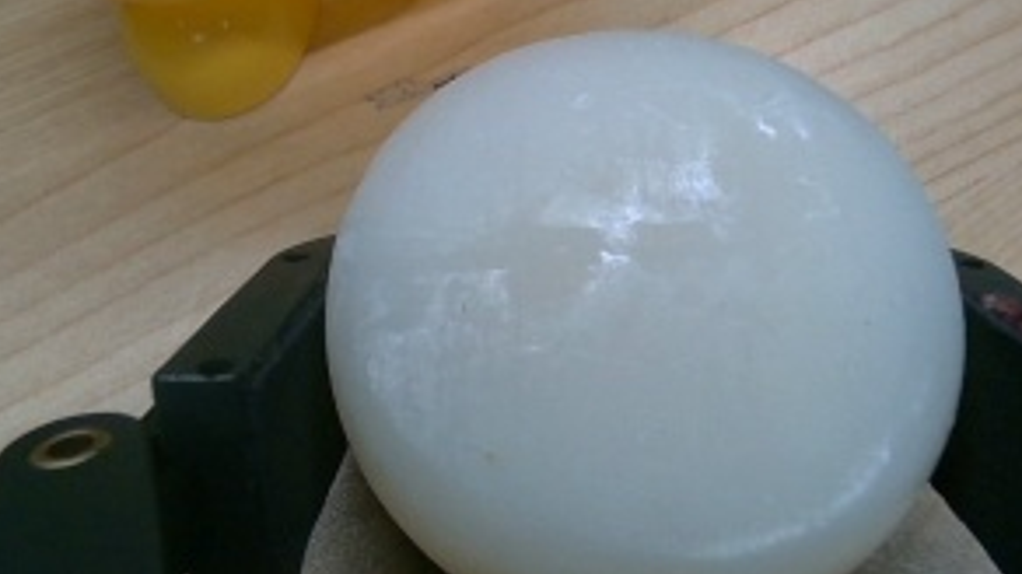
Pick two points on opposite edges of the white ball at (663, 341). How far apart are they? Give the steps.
True size ~ 6.1 cm
Endpoints: (330, 341), (960, 341)
Size in pixels = 960 - 330 = 630 px
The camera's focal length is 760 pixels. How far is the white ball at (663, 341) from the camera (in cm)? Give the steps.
Distance = focal length * true size / size in pixels = 760 * 6.1 / 630 = 7.4 cm
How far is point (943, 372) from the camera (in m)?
0.07
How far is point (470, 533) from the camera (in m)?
0.07
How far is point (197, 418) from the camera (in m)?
0.07
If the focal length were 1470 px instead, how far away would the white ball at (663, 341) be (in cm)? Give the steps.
Distance = focal length * true size / size in pixels = 1470 * 6.1 / 630 = 14.2 cm
